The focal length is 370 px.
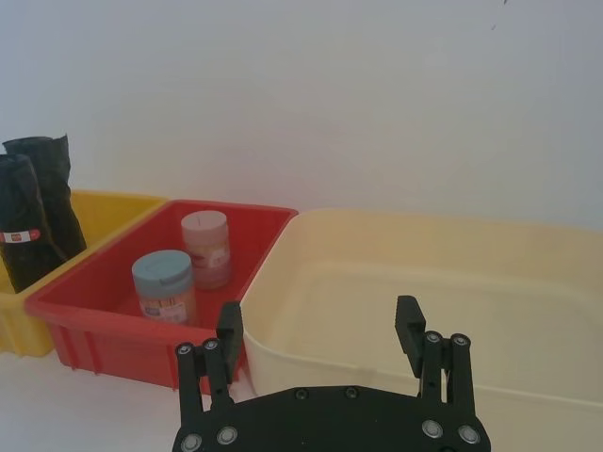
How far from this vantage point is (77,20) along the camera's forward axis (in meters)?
0.501

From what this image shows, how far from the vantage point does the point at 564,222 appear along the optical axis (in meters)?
0.483

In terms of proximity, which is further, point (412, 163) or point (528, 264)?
point (412, 163)

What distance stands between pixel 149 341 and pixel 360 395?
0.687 feet

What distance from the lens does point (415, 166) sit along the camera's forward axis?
0.490 metres

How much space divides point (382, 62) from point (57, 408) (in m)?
0.474

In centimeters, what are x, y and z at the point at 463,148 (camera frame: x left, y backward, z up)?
(-20.4, -46.9, 9.8)

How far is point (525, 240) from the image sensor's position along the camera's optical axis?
16.70 inches

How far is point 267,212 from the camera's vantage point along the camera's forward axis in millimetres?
473

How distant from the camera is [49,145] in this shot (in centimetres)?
40.8

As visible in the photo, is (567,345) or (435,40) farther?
(435,40)

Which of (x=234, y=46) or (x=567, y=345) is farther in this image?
(x=234, y=46)

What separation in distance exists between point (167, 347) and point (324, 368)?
5.28 inches

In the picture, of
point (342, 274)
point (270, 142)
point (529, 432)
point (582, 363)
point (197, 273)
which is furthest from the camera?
point (270, 142)

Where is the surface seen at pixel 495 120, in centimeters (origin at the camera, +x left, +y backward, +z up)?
(-23.5, -44.8, 12.8)

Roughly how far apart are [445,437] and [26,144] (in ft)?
1.547

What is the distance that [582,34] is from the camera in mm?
397

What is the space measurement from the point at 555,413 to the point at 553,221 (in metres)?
0.363

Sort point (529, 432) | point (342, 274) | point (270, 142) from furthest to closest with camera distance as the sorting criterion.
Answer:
point (270, 142), point (342, 274), point (529, 432)

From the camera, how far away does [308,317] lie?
0.388 metres

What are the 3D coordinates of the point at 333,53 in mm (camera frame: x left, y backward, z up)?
(-38, -453, 211)

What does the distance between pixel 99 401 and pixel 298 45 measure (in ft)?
1.406

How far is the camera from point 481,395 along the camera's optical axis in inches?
8.02
